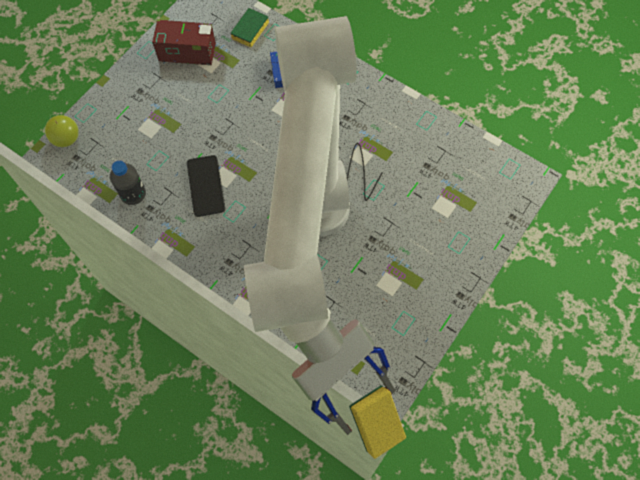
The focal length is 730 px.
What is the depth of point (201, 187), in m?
1.642
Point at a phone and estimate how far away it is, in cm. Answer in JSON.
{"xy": [205, 186], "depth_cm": 164.2}
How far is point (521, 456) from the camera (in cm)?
222.4
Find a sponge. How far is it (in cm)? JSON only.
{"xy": [249, 27], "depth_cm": 179.7}
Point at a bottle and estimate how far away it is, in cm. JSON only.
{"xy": [127, 183], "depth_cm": 155.2}
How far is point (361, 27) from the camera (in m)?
2.867
